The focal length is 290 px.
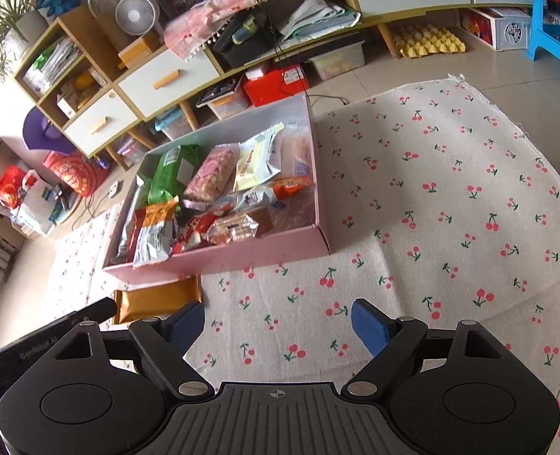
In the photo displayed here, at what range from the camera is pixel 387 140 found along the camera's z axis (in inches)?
11.34

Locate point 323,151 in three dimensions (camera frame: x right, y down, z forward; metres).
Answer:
(0.049, -0.086, 0.315)

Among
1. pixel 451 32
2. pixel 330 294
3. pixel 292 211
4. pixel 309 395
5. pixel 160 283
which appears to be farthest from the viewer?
pixel 451 32

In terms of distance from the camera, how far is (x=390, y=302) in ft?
0.65

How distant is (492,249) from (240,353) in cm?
22.4

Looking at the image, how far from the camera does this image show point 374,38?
0.96 meters

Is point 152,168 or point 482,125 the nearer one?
point 482,125

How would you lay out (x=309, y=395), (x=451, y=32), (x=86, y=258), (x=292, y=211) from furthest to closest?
(x=451, y=32) > (x=86, y=258) > (x=292, y=211) > (x=309, y=395)

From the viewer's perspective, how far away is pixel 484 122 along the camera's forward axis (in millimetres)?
238

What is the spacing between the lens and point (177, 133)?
116.2 centimetres

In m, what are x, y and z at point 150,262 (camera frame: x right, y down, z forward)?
(-0.123, 0.033, 0.253)

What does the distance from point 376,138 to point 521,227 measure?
0.18m

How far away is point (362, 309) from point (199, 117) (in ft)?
4.00

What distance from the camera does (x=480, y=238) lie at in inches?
7.58

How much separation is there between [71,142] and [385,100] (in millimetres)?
1425

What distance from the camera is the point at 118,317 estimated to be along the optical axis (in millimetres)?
259

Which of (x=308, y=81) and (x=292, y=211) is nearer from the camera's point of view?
(x=292, y=211)

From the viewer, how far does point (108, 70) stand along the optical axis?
851mm

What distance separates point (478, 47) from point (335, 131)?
3.585 feet

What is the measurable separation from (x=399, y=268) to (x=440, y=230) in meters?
0.05

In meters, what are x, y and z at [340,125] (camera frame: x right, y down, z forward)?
(0.073, -0.123, 0.327)

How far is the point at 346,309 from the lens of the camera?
8.31 inches

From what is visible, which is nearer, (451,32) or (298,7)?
(298,7)
